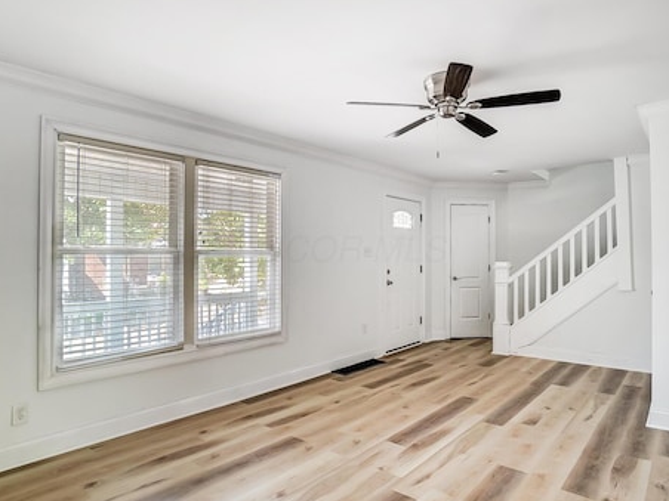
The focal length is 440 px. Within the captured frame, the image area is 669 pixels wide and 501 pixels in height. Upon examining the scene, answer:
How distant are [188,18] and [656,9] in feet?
7.21

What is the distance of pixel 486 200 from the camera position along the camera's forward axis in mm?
6632

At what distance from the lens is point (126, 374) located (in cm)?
323

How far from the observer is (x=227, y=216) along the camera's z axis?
153 inches

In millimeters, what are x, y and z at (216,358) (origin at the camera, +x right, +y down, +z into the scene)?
(-994, 920, 3793)

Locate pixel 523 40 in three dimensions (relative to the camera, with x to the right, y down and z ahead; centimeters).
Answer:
(99, -110, 225)

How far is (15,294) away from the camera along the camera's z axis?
2.76 metres

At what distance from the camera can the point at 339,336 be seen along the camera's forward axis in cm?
497

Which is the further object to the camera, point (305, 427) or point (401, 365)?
point (401, 365)

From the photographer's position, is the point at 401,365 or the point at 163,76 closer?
the point at 163,76

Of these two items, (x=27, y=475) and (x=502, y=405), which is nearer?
(x=27, y=475)

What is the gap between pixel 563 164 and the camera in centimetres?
526

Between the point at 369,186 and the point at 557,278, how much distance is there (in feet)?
9.60

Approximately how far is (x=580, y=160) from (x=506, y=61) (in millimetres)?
3144

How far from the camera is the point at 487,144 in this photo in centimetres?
434

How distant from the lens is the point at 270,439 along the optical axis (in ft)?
10.1

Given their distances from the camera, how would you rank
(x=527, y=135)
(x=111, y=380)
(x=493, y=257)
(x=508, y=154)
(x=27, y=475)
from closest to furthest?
(x=27, y=475), (x=111, y=380), (x=527, y=135), (x=508, y=154), (x=493, y=257)

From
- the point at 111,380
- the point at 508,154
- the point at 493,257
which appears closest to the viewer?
the point at 111,380

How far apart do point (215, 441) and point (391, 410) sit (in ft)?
4.61

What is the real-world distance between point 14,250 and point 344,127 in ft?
8.40

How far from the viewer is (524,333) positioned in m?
5.47

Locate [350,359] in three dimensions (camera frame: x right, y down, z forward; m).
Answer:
(0.19, 1.26, 5.07)

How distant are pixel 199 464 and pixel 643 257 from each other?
4726 millimetres
